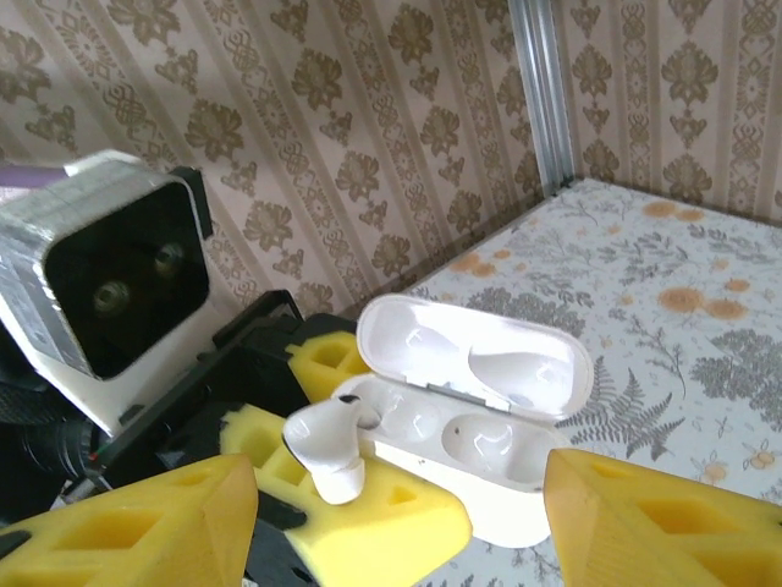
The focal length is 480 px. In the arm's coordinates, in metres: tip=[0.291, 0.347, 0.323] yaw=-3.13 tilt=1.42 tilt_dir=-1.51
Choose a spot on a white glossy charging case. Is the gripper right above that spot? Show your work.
White glossy charging case: pixel (468, 388)
Going straight down, the gripper lands at: (425, 519)
Gap right in the image ~ 0.015 m
Gap up in the image ~ 0.024 m
Image right, in the arm's axes = (cos(yaw), sin(yaw)) = (cos(-3.13), sin(-3.13)) = (-1.000, -0.012)
Image up, in the arm's axes = (-sin(yaw), cos(yaw)) = (0.012, -1.000)
Move = gap right * image right + gap up * image up = 0.015 * (-1.000, -0.012) + 0.024 * (0.012, -1.000) = (-0.015, -0.024) m
New position = tip + move = (0.291, 0.347) + (-0.015, -0.024) = (0.276, 0.323) m
Distance to move = sqrt((-0.015)**2 + (-0.024)**2) = 0.028 m
Lined up (within 0.02 m)? 0.028 >= 0.02, so no
